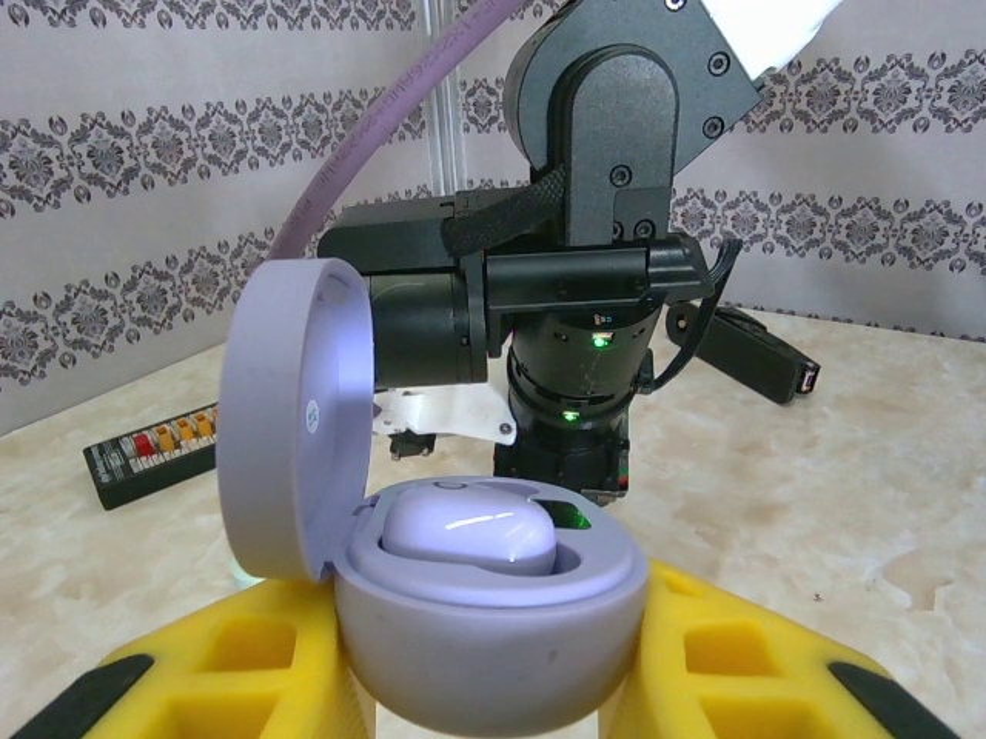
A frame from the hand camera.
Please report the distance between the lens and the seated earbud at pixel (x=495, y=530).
Close to 6.9 centimeters.
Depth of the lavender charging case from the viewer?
Estimated at 5.9 centimeters.
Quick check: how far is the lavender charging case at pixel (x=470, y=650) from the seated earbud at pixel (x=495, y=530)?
Somewhere around 1.4 centimeters.
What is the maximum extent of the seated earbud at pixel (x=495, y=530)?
I'd put the seated earbud at pixel (x=495, y=530) at 2.0 centimeters.
